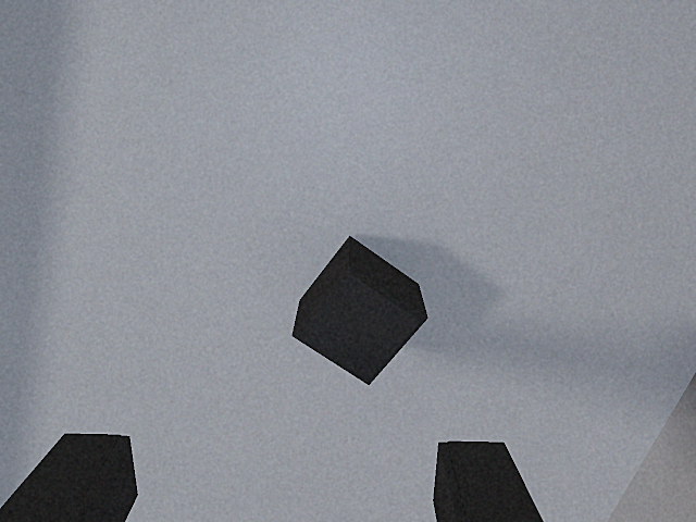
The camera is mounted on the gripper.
Relative to the camera, the point at (681, 289) sits at a depth of 15.4 cm.
Of the point at (662, 241) and the point at (362, 470), the camera is closer to the point at (662, 241).
Seen from the camera, of the point at (238, 483) and the bin located at (393, 148) the further one is the point at (238, 483).
